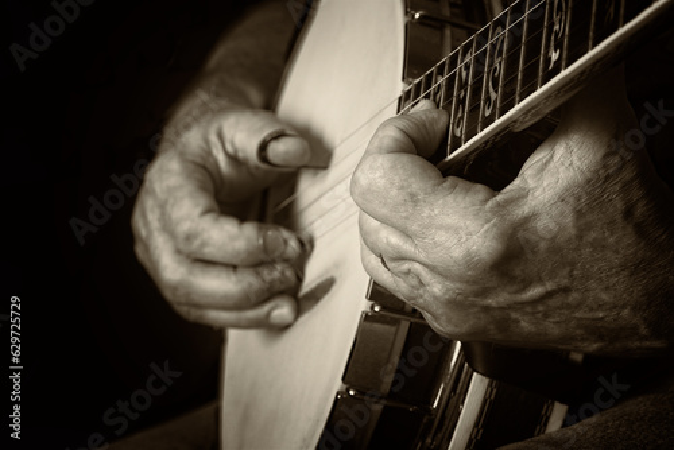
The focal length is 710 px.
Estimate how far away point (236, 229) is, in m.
0.424
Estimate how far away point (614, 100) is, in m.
0.277
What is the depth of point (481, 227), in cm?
28.4
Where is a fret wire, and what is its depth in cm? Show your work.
Location: (485, 77)
Opposite edges: (479, 131), (492, 22)
Span in the image = √((492 - 479)² + (131 - 22)²) = 110 px
True span ≈ 4.5 cm
Depth = focal length · true span / span in the image = 710 · 4.5 / 110 = 29.0 cm
